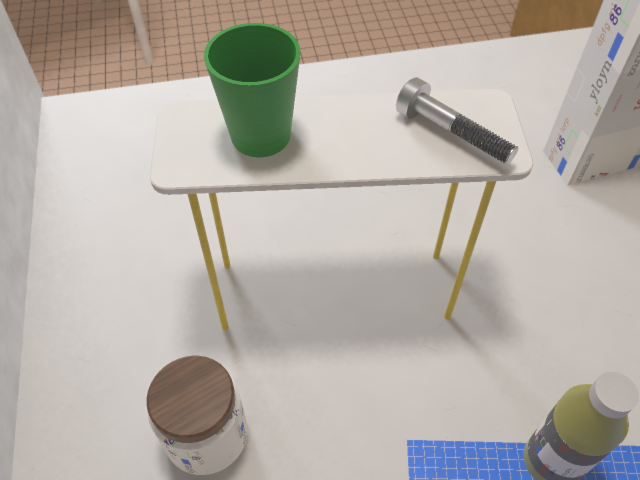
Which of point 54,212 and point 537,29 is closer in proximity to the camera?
point 54,212

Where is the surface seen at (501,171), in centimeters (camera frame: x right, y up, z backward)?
(13.5, 5.1, -48.4)

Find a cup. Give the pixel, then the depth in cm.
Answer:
[260,102], 43.8 cm

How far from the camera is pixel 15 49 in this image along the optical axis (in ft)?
2.594

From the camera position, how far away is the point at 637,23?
1.979 feet

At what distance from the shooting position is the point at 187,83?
888 millimetres

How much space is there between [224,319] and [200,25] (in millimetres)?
1648

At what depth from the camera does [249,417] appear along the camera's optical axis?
61.5 centimetres

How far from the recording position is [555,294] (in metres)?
0.693

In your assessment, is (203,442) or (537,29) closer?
(203,442)

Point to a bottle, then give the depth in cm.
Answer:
(581, 428), 48.4 cm

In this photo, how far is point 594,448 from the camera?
486 millimetres

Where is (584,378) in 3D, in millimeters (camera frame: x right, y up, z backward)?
(259, -136, -637)

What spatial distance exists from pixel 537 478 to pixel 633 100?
39.9 centimetres

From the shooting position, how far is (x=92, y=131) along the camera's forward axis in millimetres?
834

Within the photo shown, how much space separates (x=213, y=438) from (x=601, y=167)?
546mm

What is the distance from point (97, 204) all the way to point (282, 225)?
221mm

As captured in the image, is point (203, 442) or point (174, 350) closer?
point (203, 442)

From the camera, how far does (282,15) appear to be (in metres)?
2.112
